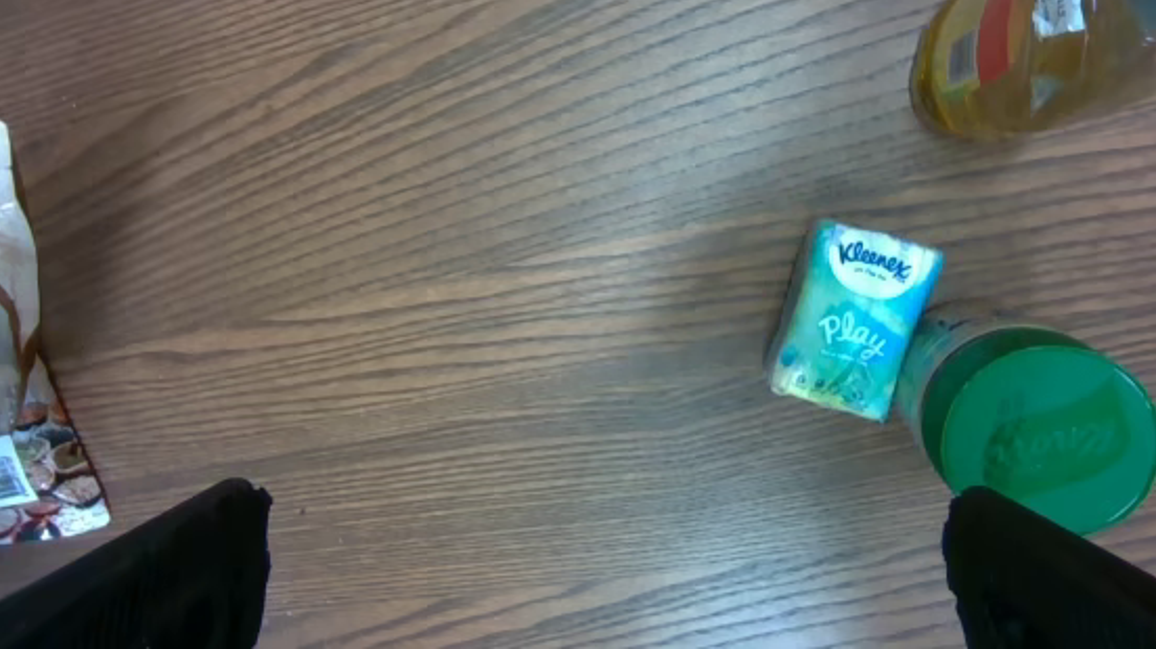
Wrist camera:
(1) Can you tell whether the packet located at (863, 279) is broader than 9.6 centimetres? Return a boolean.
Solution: false
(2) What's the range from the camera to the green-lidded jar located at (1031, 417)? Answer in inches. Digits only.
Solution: 8
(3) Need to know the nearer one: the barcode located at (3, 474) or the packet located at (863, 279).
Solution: packet
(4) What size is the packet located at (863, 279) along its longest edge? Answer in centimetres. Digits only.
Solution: 7
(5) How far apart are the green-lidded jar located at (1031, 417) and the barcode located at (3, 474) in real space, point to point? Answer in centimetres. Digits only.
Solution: 48
